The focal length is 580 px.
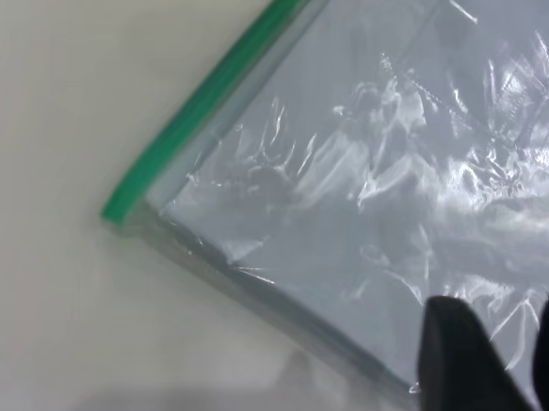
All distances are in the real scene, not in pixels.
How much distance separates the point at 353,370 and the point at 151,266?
0.284 feet

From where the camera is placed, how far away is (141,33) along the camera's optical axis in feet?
0.836

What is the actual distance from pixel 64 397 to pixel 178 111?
11.8cm

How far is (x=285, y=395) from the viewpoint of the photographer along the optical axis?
20.9 cm

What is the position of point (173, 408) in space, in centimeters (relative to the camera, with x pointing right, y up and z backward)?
(-3.5, -7.2, -20.5)

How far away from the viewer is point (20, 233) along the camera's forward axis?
0.713 feet

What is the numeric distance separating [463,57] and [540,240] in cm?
9.2

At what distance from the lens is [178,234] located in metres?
0.226

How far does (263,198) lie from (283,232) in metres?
0.016

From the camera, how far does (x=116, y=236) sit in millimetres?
222

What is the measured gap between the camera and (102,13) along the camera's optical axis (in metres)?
0.255

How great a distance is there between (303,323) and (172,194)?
72mm

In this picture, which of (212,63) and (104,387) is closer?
(104,387)

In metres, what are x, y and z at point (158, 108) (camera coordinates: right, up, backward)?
(-0.048, 0.041, -0.242)

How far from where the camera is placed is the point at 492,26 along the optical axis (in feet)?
0.927

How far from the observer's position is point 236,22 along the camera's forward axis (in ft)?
0.864

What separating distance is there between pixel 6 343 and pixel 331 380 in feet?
0.383

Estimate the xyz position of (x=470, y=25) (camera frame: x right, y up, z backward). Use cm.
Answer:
(9.5, 8.7, -28.0)

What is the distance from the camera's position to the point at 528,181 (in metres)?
0.257
